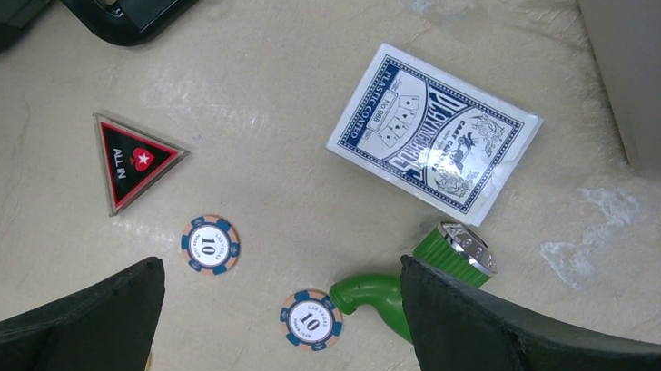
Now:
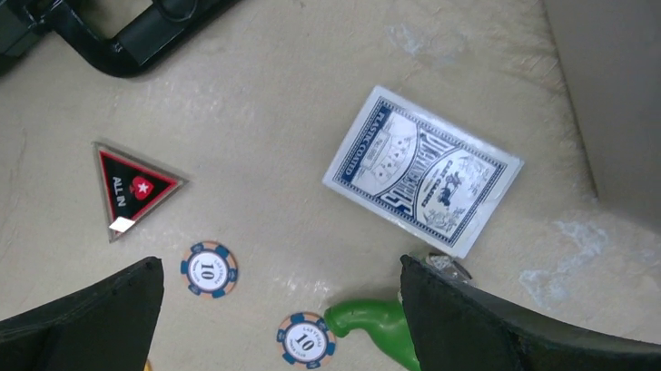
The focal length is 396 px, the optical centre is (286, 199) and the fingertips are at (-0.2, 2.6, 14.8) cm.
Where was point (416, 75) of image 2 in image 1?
[425, 35]
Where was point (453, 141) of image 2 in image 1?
[465, 99]
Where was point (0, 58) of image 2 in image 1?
[3, 28]
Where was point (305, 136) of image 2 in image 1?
[309, 103]
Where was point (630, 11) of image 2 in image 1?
out of view
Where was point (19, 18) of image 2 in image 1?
out of view
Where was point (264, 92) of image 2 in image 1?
[267, 57]
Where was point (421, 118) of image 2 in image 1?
[431, 76]
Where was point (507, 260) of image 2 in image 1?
[526, 232]
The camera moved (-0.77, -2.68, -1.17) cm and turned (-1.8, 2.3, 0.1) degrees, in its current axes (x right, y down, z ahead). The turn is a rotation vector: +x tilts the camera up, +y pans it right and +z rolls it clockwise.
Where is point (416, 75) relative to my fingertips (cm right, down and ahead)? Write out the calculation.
Match in image 1: (425, 35)
Lens distortion: small
With the camera's turn undone = (425, 35) rotated by (1.8, -2.3, -0.1) degrees = (409, 22)
Shift in y = 22 − 75 = -53 px
Pixels from centre = 22 − 199 = -177 px
Depth = (focal length × move down − pixels from centre × move ahead) ÷ shift = (396 × (-2.68) − (-177) × (-1.17)) ÷ (-53) = (-1061.28 − 207.09) ÷ (-53) = -1268.37 ÷ (-53) = 23.9 cm
Right of the camera = (x − centre x) × depth ÷ focal length = (416 − 286) × 23.9 ÷ 396 = 7.8 cm
Down from the camera = (y − centre y) × depth ÷ focal length = (75 − 199) × 23.9 ÷ 396 = -7.5 cm
Offset = (right, down, depth) − fingertips = (7.8, -7.5, 23.9) − (-0.2, 2.6, 14.8) = (8.0, -10.1, 9.1) cm
Between the fingers? no
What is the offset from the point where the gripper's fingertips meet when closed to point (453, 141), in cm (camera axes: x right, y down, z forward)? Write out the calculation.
Match in image 1: (465, 99)
Lens distortion: small
With the camera's turn undone = (465, 99) rotated by (1.8, -2.3, -0.1) degrees = (447, 87)
Shift in y = 87 − 141 = -54 px
Pixels from centre = 87 − 199 = -112 px
Depth = (focal length × move down − pixels from centre × move ahead) ÷ shift = (396 × (-2.68) − (-112) × (-1.17)) ÷ (-54) = (-1061.28 − 131.04) ÷ (-54) = -1192.32 ÷ (-54) = 22.1 cm
Right of the camera = (x − centre x) × depth ÷ focal length = (453 − 286) × 22.1 ÷ 396 = 9.3 cm
Down from the camera = (y − centre y) × depth ÷ focal length = (141 − 199) × 22.1 ÷ 396 = -3.2 cm
Offset = (right, down, depth) − fingertips = (9.3, -3.2, 22.1) − (-0.2, 2.6, 14.8) = (9.5, -5.8, 7.3) cm
Between the fingers? no
